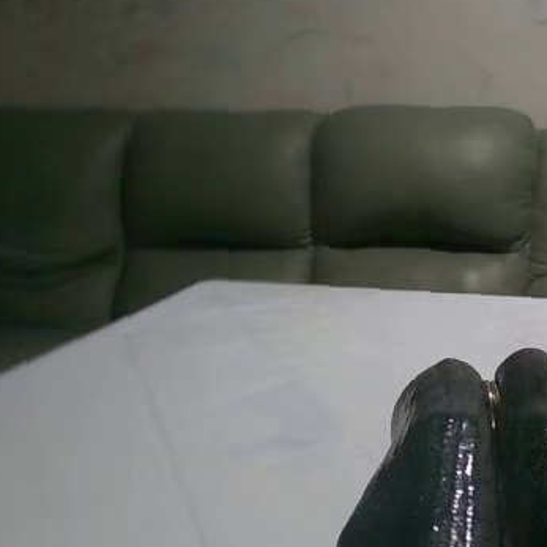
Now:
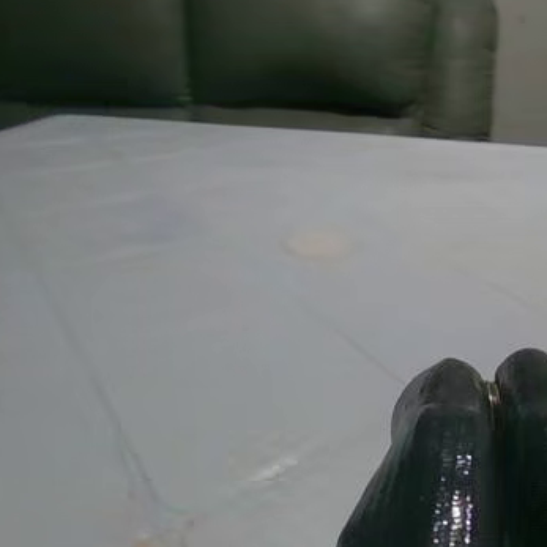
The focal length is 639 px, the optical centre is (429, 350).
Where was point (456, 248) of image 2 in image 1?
out of view
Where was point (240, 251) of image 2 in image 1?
[378, 469]
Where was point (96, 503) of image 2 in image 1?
out of view
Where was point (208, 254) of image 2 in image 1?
[347, 474]
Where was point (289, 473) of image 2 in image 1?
out of view
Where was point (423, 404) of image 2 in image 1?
on the gripper
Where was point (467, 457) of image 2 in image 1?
on the gripper
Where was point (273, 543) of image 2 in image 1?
out of view
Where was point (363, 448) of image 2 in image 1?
out of view
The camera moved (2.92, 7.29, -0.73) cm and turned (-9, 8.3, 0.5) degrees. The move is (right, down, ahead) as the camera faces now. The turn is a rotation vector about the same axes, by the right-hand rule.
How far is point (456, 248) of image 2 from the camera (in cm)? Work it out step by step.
Same point in image 1: out of view, so can't triangulate
Depth by eye: about 41.9 cm
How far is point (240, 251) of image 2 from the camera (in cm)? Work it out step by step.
Same point in image 1: (378, 469)
Lens distortion: small
Without the rotation = (378, 469) rotated by (9, -8.3, -0.5) degrees = (285, 369)
Shift in y = 369 - 251 = 118 px
Pixels from centre = 369 - 350 = 19 px
Depth = (focal length * move down - pixels from centre * move ahead) / shift = (639 * 7.29 - 19 * (-0.73)) / 118 = (4658.31 - (-13.87)) / 118 = 4672.18 / 118 = 39.6 cm
